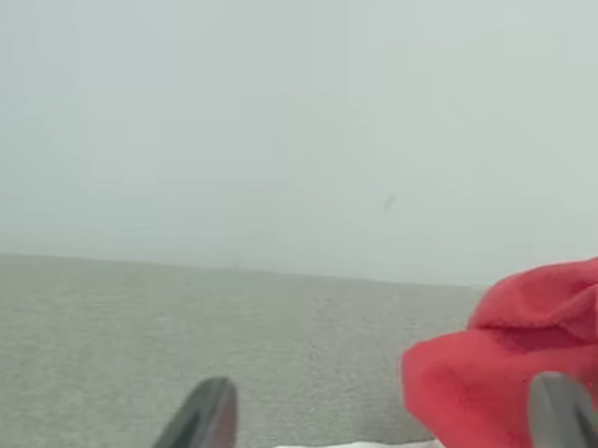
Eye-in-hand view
### Is the spot at pixel (361, 430) nearer to the point the photo was taken from than the spot at pixel (451, 50)? Answer in JSON.
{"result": true}

### the spot at pixel (305, 321) further than 20 cm from cam
Answer in JSON.
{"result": true}

### Do you think the spot at pixel (158, 117) or the spot at pixel (43, 356) is closer to the camera? Answer in JSON.
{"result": "spot at pixel (43, 356)"}

### How much distance lies between the spot at pixel (158, 117) and the spot at pixel (43, 356), point to point? Answer in cm. Answer in JSON.
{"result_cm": 28.6}

